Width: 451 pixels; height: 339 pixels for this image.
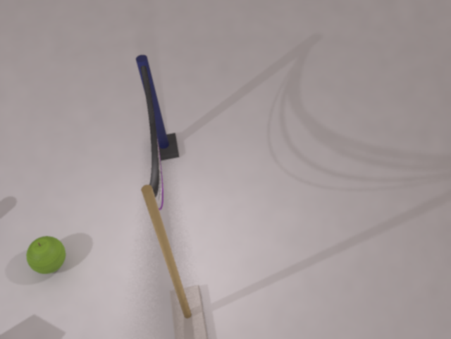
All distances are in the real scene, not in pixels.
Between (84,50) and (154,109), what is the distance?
0.495 metres

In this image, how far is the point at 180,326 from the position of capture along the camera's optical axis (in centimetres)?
99.3

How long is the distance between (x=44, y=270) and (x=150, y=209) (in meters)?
0.434

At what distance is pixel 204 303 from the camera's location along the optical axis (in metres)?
1.034

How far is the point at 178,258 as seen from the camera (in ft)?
3.606

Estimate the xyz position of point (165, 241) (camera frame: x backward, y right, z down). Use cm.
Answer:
(-80.6, -8.6, 10.5)

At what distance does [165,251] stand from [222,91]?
65.8 centimetres

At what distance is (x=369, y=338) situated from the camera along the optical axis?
0.964 metres

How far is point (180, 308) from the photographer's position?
1.014 metres

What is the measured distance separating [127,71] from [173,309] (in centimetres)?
71.0

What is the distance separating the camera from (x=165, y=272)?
3.552 ft

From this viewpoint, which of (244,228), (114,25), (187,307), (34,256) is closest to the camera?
(187,307)

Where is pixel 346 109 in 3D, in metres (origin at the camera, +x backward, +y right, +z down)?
(-1.316, 0.286, -0.141)

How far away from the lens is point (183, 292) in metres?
0.932

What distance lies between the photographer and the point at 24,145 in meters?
1.336

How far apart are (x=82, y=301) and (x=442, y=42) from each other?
42.73 inches

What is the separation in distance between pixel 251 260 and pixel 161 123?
0.361 metres

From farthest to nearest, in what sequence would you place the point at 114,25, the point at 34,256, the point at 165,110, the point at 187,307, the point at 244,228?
the point at 114,25, the point at 165,110, the point at 244,228, the point at 34,256, the point at 187,307

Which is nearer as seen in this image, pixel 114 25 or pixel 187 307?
pixel 187 307

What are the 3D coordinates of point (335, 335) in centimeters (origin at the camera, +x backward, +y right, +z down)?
(-97.3, 19.2, 29.0)

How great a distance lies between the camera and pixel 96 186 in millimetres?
1235

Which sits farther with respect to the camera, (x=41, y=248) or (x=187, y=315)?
(x=41, y=248)

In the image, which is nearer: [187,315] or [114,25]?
[187,315]
